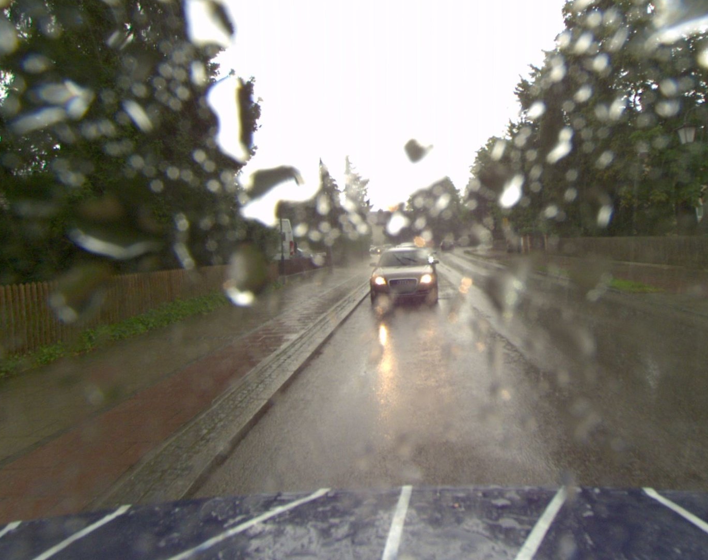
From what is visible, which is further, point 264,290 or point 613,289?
point 264,290

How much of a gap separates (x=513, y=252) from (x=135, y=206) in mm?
31552

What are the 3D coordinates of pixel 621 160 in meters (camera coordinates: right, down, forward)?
(10.78, -4.78, 17.43)

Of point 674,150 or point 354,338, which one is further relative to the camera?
point 674,150

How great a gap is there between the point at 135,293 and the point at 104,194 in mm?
1881

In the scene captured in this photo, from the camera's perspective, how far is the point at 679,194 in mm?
15630

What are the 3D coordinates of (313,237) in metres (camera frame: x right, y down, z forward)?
(-2.73, -3.18, 35.23)

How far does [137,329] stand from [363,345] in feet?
13.6

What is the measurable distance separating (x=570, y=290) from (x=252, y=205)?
420 inches

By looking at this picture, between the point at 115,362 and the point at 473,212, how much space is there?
4515cm

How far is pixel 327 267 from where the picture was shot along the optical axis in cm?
2747

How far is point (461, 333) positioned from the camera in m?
8.36

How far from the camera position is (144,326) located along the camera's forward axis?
923 centimetres

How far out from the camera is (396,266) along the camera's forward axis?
45.6ft

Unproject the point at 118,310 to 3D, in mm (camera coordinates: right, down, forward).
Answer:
(-3968, 495, 8688)

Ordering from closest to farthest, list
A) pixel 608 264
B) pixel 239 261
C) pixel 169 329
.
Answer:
pixel 169 329 < pixel 239 261 < pixel 608 264

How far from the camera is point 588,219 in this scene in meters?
21.0

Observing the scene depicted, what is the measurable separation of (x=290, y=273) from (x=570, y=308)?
1225 cm

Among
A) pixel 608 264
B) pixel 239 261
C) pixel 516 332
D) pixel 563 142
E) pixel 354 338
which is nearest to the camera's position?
pixel 516 332

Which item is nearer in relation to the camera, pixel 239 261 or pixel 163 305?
pixel 163 305

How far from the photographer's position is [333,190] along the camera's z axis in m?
41.6

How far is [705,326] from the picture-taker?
24.7 feet

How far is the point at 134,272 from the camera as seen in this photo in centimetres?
1167
